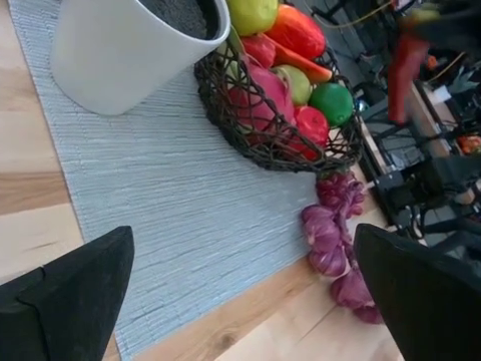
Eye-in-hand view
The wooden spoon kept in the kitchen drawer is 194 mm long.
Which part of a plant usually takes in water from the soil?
The roots
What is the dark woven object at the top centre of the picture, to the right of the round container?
A wicker basket
Relative to the gripper's current aim, how far over and up or down is the plant pot at (126, 50)? [cm] Just the number. Use signs: + is left and down.
7.7, -6.6
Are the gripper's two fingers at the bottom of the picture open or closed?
The gripper's fingers are open, with a wide gap between them.
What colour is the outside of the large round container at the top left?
White
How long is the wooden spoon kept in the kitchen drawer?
The wooden spoon is 194 mm long.
